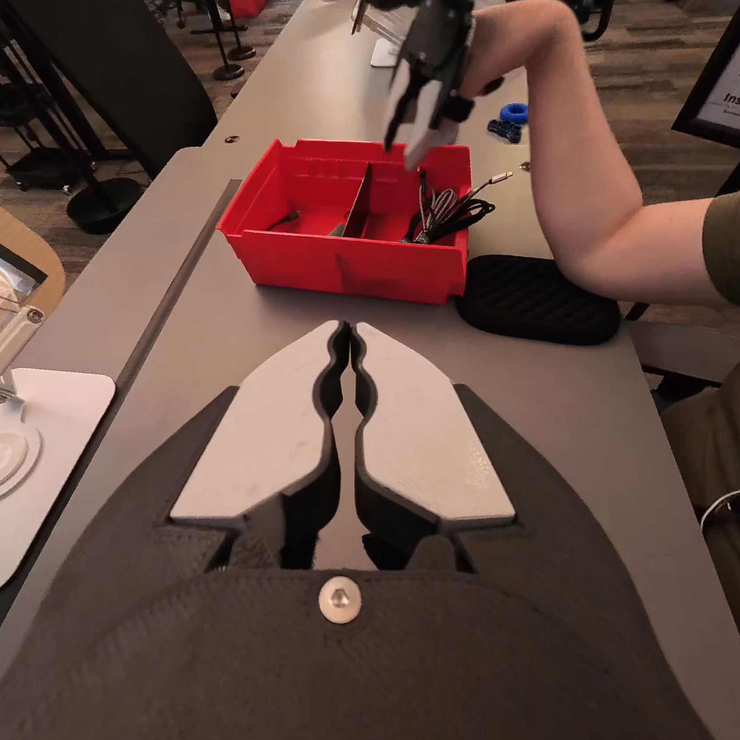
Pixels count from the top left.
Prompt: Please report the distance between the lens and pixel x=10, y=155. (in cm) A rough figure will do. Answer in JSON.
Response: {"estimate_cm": 216}

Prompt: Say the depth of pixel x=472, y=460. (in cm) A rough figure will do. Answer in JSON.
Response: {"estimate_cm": 8}

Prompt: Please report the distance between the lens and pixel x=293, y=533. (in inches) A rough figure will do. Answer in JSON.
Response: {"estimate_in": 3}

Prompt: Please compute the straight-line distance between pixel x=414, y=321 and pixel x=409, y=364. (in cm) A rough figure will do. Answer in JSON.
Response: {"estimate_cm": 36}

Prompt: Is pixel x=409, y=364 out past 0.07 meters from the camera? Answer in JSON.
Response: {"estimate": true}

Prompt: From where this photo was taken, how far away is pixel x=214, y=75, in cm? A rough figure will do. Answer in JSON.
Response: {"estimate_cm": 263}

